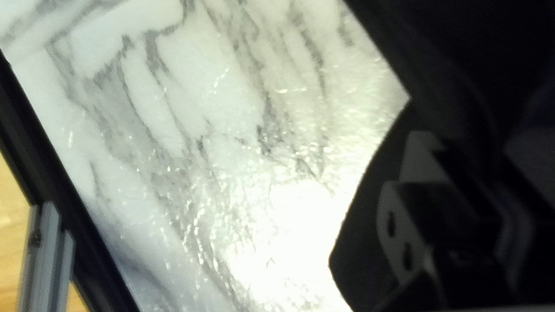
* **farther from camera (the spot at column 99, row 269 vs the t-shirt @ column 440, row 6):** The spot at column 99, row 269.
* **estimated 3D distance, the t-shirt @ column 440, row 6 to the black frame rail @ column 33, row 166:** 23.6 cm.
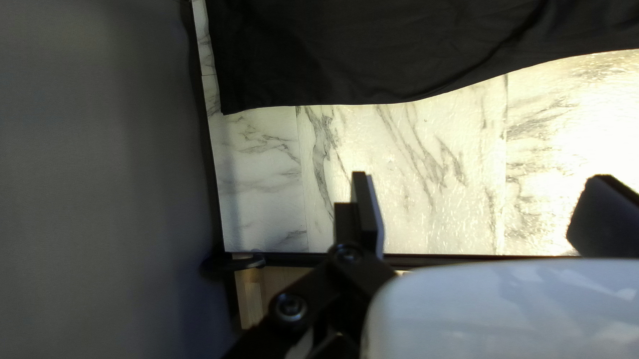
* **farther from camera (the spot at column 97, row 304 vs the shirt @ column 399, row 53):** The shirt @ column 399, row 53.
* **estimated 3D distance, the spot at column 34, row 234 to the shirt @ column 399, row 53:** 49.4 cm.
